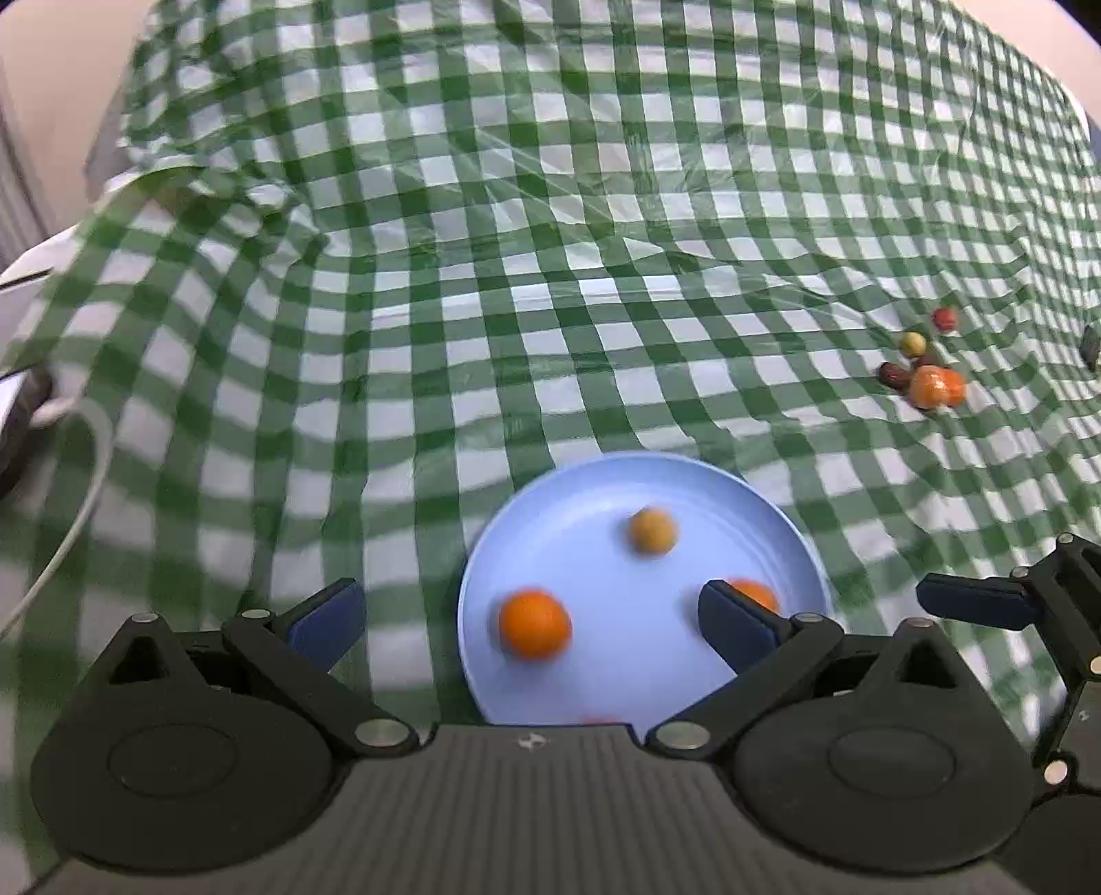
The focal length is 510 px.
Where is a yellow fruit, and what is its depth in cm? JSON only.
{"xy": [651, 531], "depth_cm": 28.4}
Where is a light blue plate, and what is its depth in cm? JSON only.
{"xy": [618, 675], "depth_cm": 24.6}
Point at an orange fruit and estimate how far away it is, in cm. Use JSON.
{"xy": [535, 625], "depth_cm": 23.7}
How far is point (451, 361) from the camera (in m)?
0.39
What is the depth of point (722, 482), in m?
0.30
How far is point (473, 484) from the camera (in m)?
0.32
